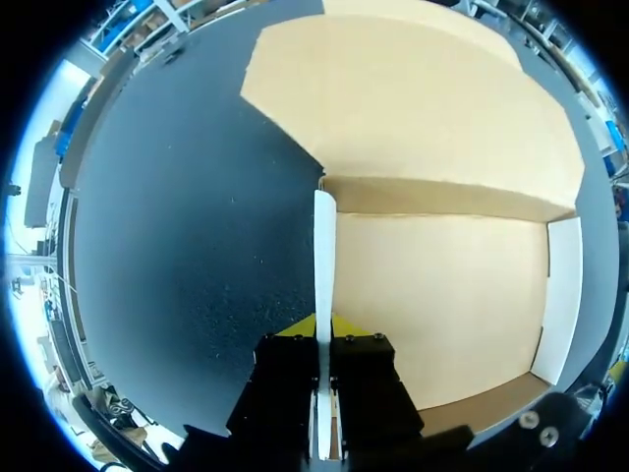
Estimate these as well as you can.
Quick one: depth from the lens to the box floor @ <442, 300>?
The estimated depth of the box floor @ <442, 300> from the camera is 10.4 cm.
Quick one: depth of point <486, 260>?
The estimated depth of point <486, 260> from the camera is 10.2 cm.
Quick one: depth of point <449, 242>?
The estimated depth of point <449, 242> from the camera is 10.5 cm.
